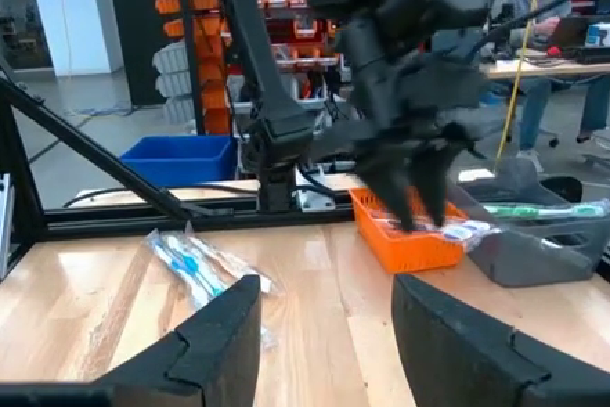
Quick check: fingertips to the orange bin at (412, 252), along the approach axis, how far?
14.5 in
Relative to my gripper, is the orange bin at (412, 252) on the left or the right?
right
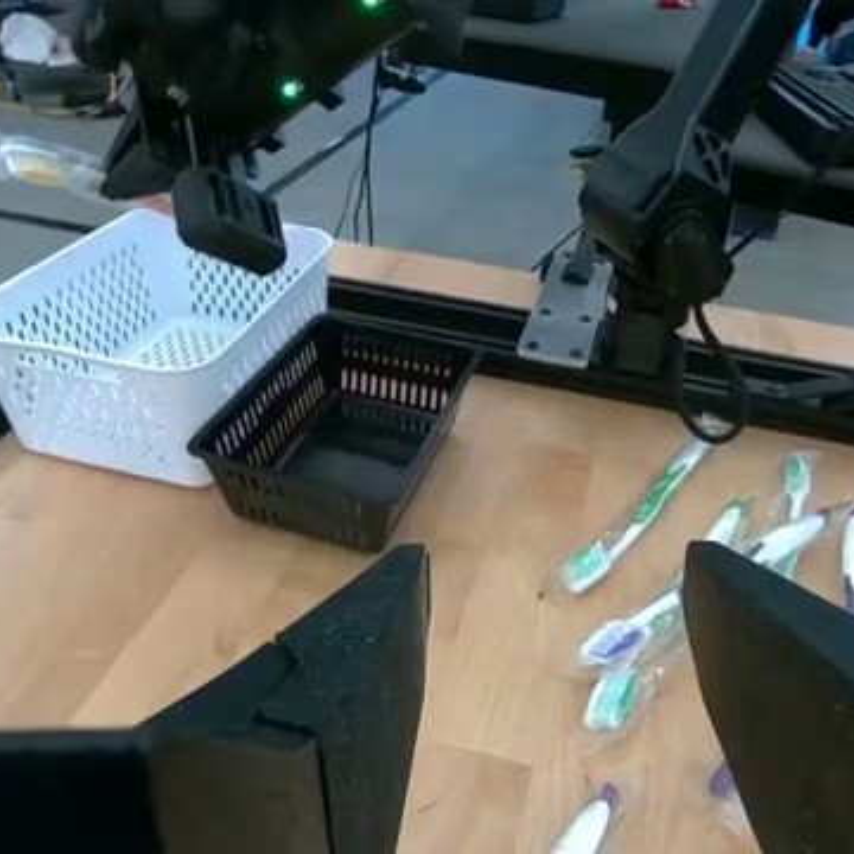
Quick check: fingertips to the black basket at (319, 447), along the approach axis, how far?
13.4 in
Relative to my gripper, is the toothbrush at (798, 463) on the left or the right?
right
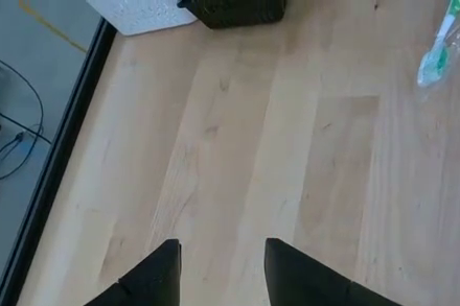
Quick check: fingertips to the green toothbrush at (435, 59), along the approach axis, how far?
7.2 in
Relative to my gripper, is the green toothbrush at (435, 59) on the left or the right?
right
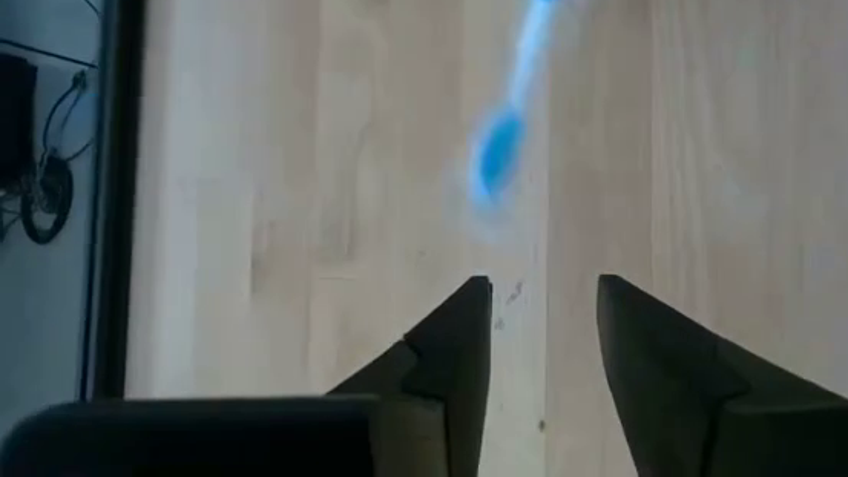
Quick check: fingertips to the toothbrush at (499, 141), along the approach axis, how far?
5.7 in
